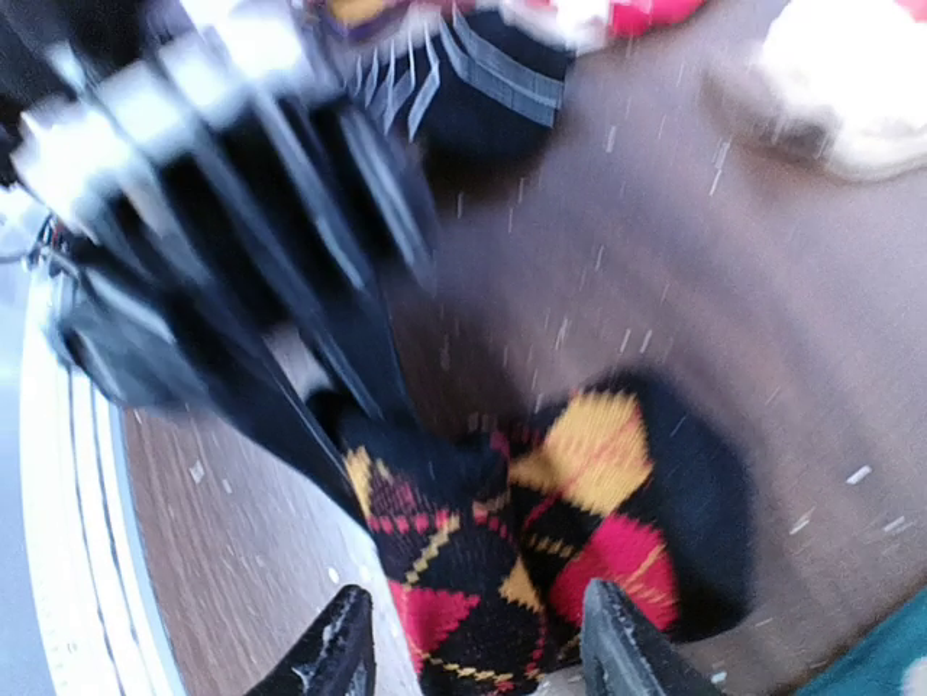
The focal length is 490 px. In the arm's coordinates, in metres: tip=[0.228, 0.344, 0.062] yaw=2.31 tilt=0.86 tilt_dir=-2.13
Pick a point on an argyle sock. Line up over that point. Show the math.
Argyle sock: at (613, 486)
Going straight down, the gripper lands at: (488, 605)
Offset right in the image ≈ 0.028 m
Offset up in the image ≈ 0.027 m
Image right, in the arm's axes = (cos(yaw), sin(yaw)) = (cos(2.31), sin(2.31)) = (-0.674, 0.739)
Image up, in the arm's axes = (-sin(yaw), cos(yaw)) = (-0.739, -0.674)
Move = offset right · image right + offset up · image up = 0.028 · (-0.674, 0.739) + 0.027 · (-0.739, -0.674) = (-0.039, 0.002) m
New position = tip + move = (0.228, 0.344) + (-0.039, 0.002) = (0.189, 0.346) m
Distance to move = √((-0.039)² + 0.002²) = 0.039 m
Lined up before moving (within 0.02 m)? 0.039 ≥ 0.02, so no
